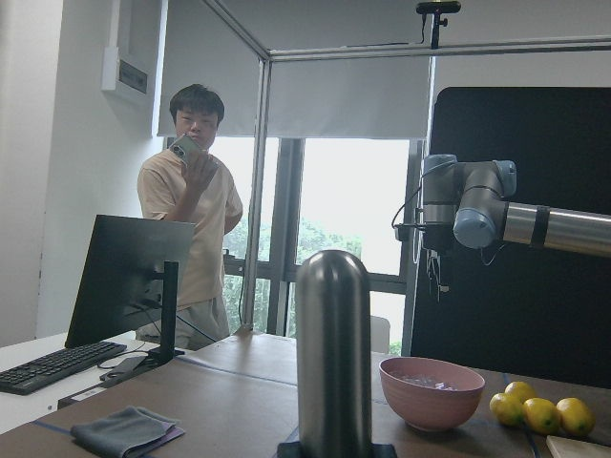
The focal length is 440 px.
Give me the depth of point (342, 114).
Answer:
About 257.8cm from the camera.
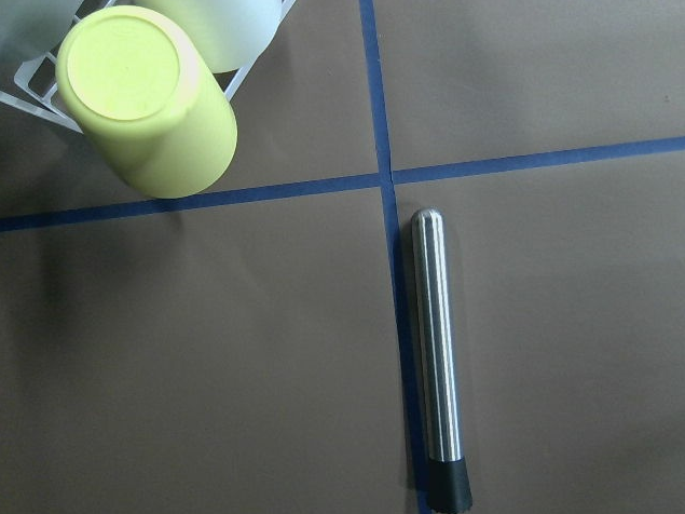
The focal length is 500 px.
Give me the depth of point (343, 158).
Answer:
About 35.7cm from the camera.
